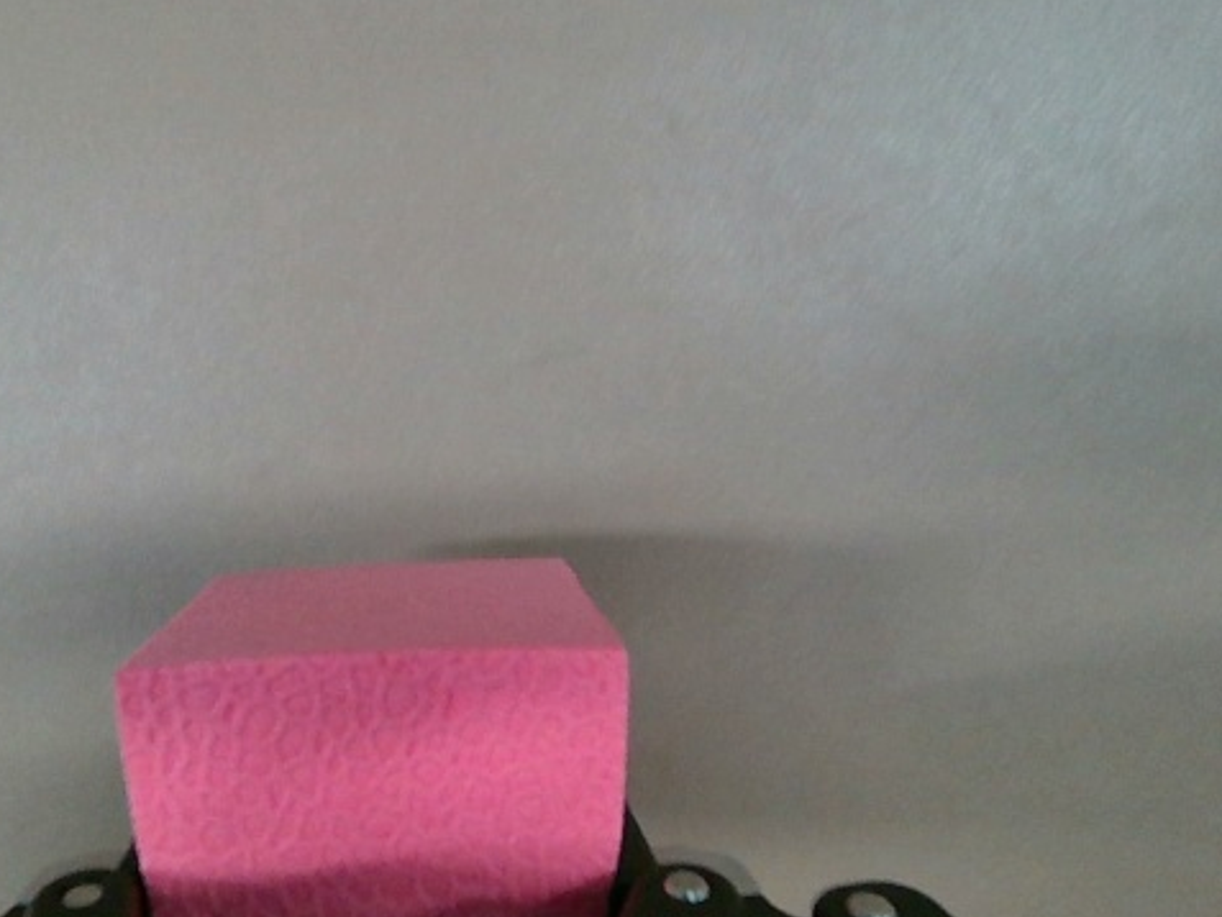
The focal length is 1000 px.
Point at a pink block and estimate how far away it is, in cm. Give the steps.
Location: (375, 751)
Endpoints: (129, 799), (623, 799)
Apparent size = 623 - 129 = 494 px
Physical size ~ 5.6 cm
Depth = focal length * physical size / apparent size = 1000 * 5.6 / 494 = 11.3 cm
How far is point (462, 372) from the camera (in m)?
0.21
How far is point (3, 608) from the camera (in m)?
0.23
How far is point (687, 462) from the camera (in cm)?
20.1
